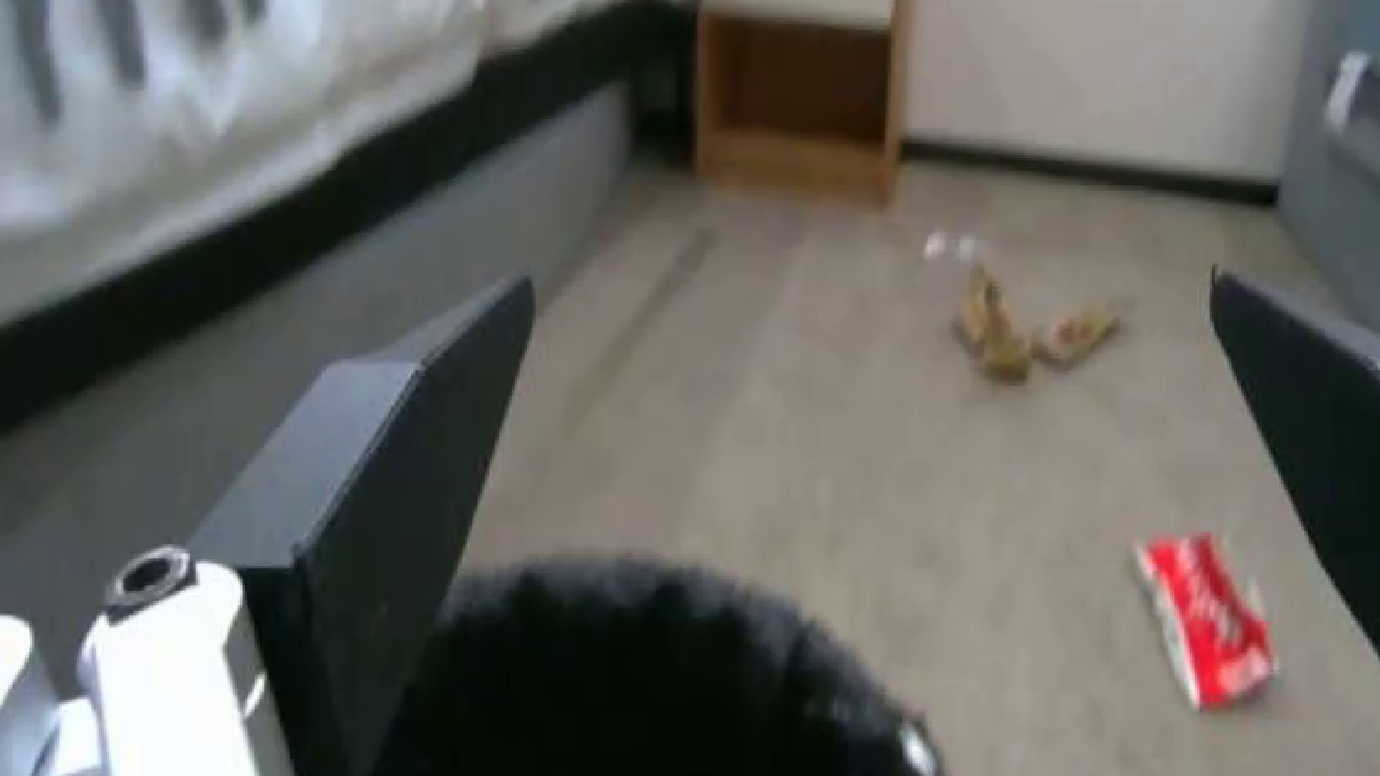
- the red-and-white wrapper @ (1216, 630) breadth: 83 mm.
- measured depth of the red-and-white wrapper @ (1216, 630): 722 mm.
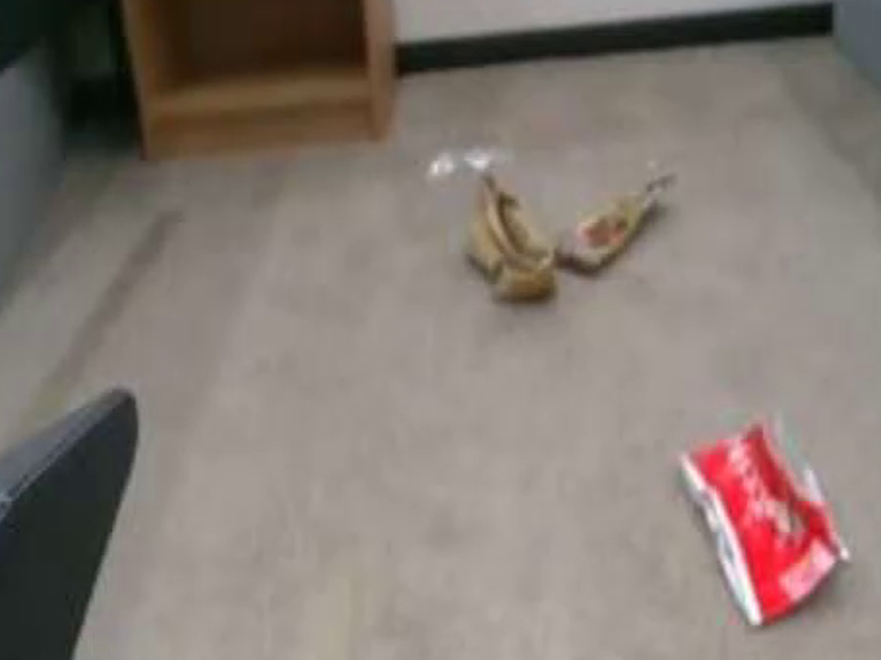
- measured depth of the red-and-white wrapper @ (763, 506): 734 mm.
